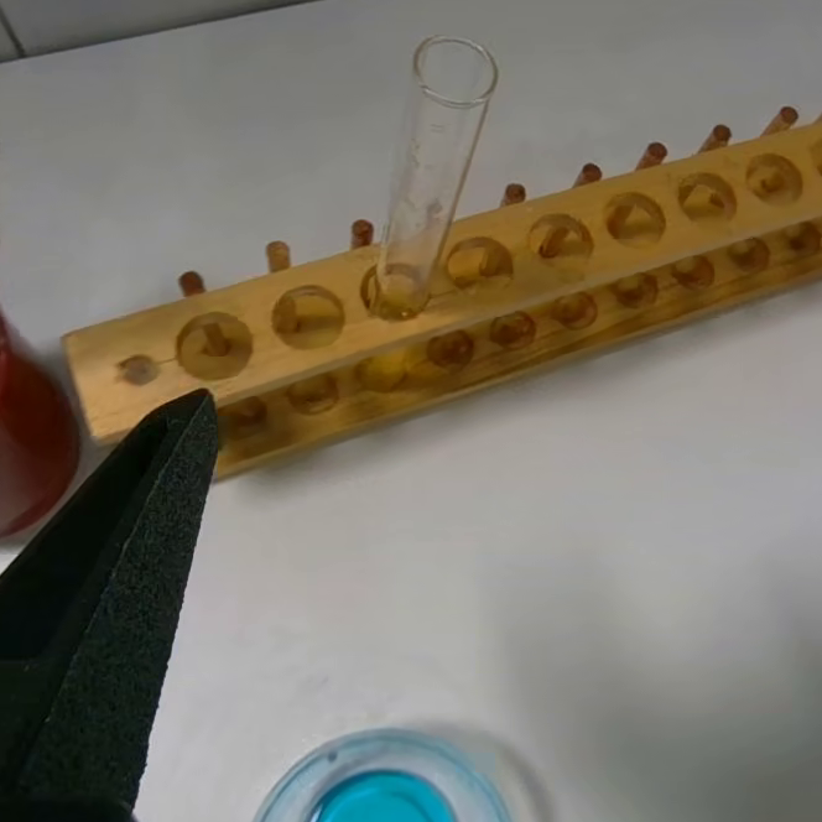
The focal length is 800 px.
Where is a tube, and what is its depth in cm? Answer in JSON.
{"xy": [456, 69], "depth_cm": 17.3}
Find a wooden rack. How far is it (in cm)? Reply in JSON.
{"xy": [604, 261], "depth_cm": 27.3}
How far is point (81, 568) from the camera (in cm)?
8.3
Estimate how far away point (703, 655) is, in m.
0.326
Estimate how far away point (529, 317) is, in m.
0.344
